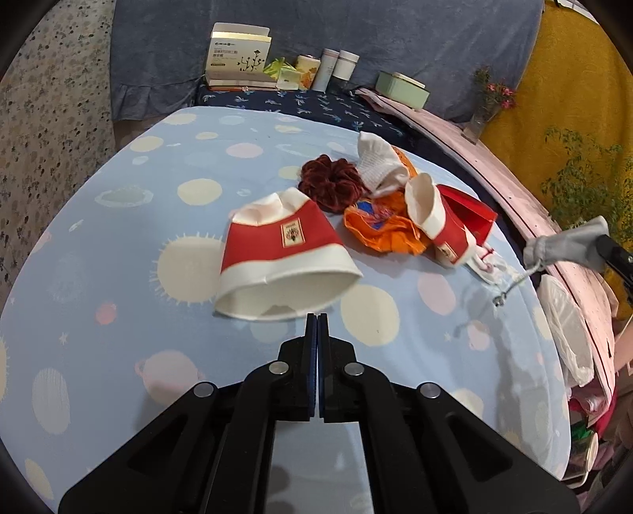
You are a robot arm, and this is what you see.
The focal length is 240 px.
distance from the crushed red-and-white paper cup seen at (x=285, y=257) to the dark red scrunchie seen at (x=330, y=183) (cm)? Around 12.2 cm.
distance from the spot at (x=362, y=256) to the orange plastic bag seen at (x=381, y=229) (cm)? Around 3.2 cm.
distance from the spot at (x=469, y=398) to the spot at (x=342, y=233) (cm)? Around 19.2 cm.
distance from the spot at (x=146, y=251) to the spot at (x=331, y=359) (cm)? Around 16.3 cm.
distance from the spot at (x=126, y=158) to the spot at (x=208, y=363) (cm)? Around 28.4 cm.
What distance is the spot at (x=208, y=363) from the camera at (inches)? Around 4.8 in.
